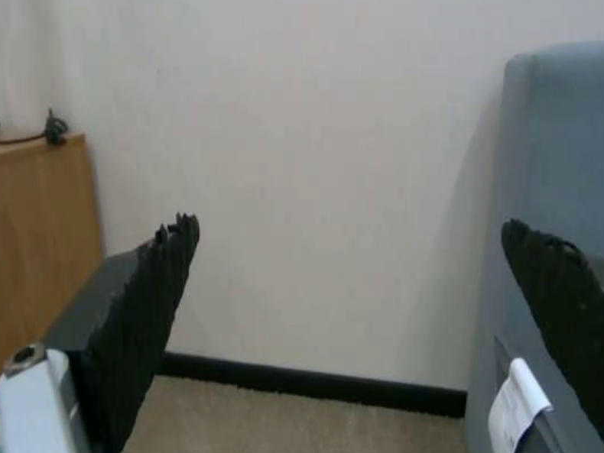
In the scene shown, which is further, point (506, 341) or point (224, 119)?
point (224, 119)

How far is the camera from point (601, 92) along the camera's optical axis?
0.510 meters

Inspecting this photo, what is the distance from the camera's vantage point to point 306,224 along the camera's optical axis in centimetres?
79.2

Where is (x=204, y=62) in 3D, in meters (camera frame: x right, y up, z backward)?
(-0.196, 0.251, -0.767)

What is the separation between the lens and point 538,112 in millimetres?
534

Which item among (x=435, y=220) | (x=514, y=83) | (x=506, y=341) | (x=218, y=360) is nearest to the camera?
(x=506, y=341)

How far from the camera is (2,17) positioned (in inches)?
33.12

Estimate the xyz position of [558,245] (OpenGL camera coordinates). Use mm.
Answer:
(74, -4, -104)

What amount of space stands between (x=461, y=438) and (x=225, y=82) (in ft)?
2.433

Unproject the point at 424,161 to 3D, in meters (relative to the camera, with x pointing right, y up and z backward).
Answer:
(0.240, 0.096, -0.718)

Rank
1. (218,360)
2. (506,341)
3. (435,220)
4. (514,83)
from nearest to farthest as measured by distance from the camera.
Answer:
1. (506,341)
2. (514,83)
3. (435,220)
4. (218,360)

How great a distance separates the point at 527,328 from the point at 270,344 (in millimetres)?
544

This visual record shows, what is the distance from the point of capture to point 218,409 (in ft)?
2.778

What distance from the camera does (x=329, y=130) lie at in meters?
0.743

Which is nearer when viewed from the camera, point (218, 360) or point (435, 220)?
point (435, 220)

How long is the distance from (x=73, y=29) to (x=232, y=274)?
51.4 centimetres

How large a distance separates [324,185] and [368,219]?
0.106 meters

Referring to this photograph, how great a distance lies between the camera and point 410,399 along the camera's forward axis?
2.718 feet

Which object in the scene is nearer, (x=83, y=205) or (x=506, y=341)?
(x=506, y=341)

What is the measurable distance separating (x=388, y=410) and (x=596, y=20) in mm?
692

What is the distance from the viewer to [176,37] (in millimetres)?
770

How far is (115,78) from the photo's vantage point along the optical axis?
813 mm

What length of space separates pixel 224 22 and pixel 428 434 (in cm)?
76.3
